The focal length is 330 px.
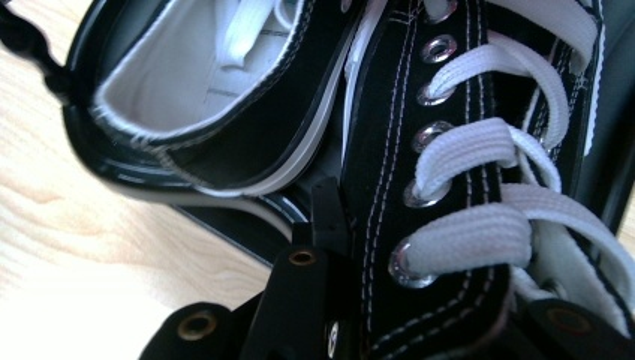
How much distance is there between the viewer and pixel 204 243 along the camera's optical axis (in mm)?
256

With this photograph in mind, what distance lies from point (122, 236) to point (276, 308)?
24.6 centimetres

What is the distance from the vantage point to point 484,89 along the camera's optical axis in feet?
0.260

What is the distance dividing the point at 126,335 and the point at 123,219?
87 mm

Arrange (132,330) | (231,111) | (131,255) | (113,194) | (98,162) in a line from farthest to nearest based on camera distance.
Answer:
(113,194)
(131,255)
(132,330)
(98,162)
(231,111)

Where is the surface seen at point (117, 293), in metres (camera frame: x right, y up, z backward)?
(-0.146, -0.083, -0.237)

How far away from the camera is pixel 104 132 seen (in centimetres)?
16.7

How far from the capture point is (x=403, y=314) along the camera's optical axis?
6.1cm

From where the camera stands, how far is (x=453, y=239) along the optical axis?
0.063 m

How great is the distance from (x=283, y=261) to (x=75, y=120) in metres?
0.165

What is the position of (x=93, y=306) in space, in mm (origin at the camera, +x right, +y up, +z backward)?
(-161, -91, -232)

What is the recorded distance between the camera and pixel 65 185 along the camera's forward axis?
10.61 inches

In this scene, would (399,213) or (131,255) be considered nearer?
(399,213)

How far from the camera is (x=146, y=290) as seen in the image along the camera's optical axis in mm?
239

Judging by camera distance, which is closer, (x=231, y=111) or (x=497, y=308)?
(x=497, y=308)

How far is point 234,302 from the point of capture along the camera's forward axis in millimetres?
240

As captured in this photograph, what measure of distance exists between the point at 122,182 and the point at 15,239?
172mm

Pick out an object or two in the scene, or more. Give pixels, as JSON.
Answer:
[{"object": "sneaker", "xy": [388, 150]}]
